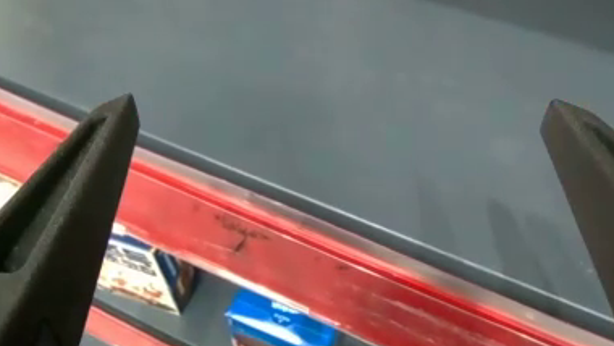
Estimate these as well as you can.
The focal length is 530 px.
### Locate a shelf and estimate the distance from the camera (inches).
[325, 50], 9.6in

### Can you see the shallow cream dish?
No

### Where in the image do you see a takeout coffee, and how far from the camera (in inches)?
No takeout coffee in view

